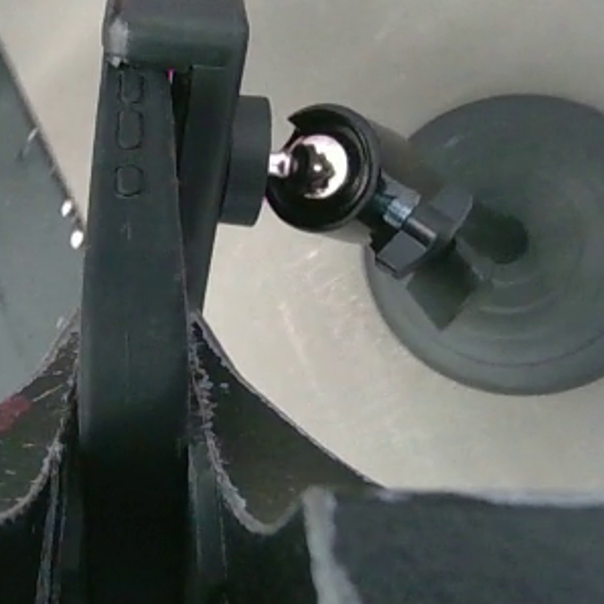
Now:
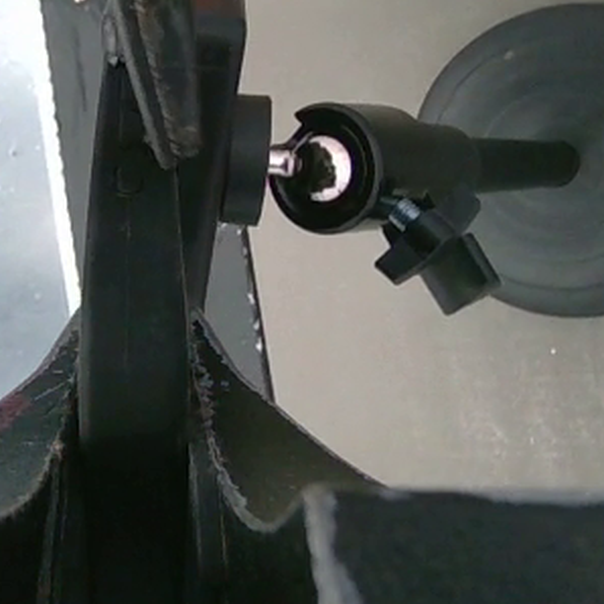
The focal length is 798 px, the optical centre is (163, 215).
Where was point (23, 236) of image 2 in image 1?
out of view
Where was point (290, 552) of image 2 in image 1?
on the gripper
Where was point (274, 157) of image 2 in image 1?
moved
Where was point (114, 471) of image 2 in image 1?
on the gripper
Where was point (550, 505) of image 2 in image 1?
on the gripper
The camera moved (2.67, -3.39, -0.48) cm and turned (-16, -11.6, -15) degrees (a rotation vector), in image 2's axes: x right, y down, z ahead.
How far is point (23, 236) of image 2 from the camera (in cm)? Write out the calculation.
In image 1: out of view, so can't triangulate
Depth ≈ 48.8 cm
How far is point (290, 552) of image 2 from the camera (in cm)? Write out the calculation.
In image 1: it moves with the camera, so can't triangulate
Depth ≈ 3.2 cm
